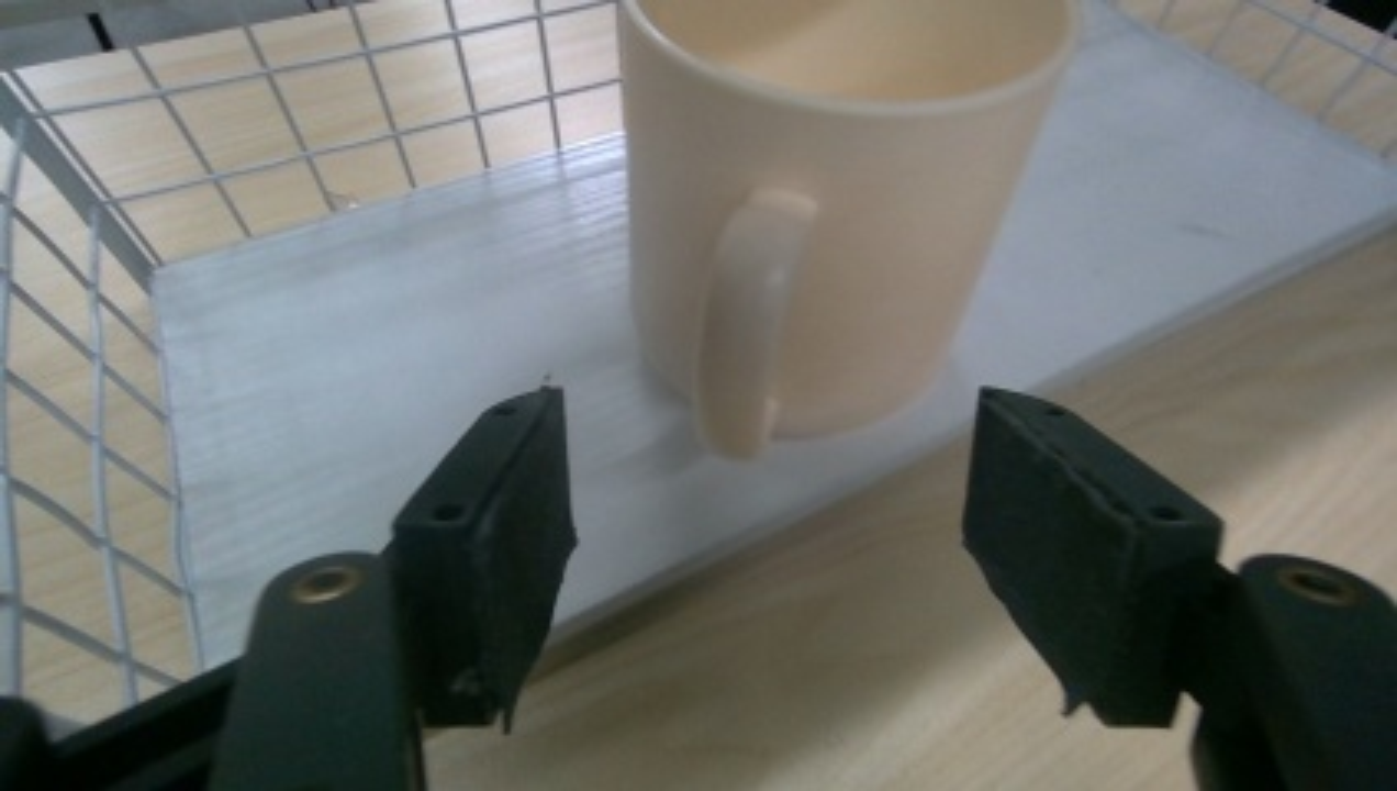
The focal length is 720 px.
Tip to tip, the mug handle measures about 5cm.
The scene depth at the mug handle is 11cm.
The distance from the camera to the cream mug is 11cm.
